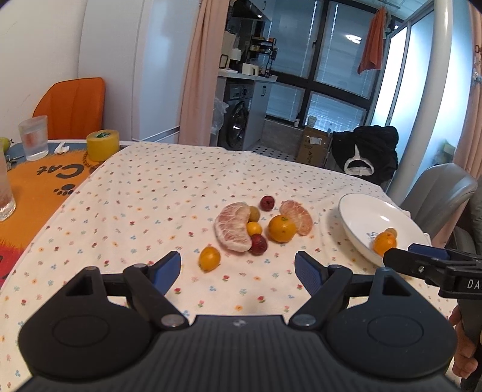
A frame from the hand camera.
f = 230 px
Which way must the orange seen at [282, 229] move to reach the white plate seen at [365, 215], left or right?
right
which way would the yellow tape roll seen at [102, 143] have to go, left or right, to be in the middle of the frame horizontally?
right
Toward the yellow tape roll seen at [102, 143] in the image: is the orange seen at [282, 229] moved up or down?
up
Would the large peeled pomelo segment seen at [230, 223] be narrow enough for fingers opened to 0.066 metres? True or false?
true
